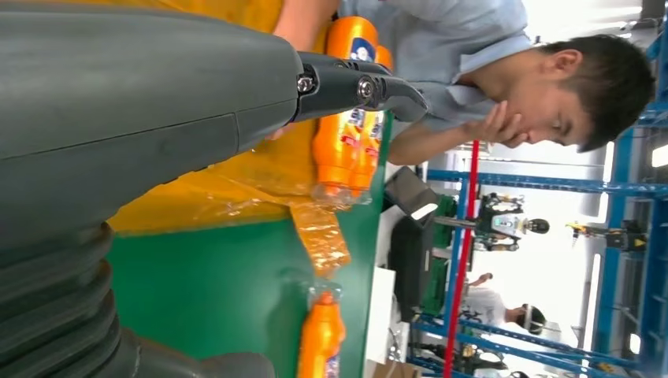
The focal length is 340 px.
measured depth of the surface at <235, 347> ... 17.9 inches.
